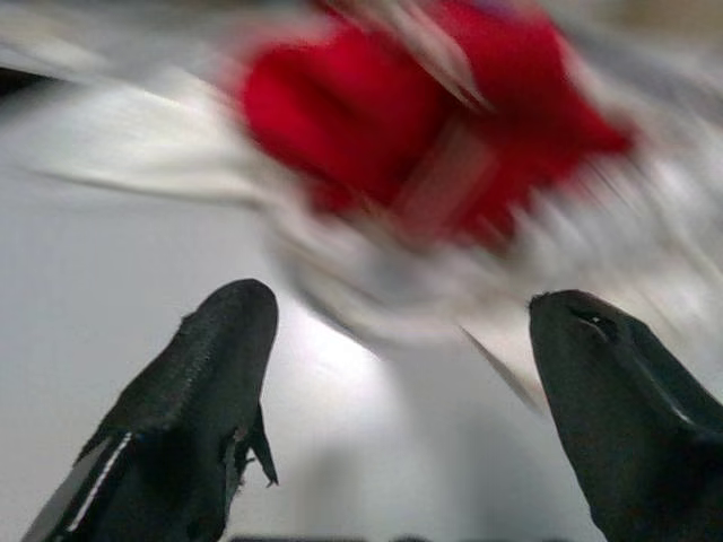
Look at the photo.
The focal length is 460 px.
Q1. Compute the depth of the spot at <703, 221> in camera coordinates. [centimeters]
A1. about 20.5 centimeters

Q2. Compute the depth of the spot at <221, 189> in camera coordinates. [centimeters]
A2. about 29.1 centimeters

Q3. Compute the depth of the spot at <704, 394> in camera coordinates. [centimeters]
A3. about 6.3 centimeters

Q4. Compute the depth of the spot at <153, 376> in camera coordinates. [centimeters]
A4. about 6.4 centimeters

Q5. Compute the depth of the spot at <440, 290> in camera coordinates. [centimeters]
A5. about 21.0 centimeters

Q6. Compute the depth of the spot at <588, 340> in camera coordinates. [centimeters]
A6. about 7.7 centimeters

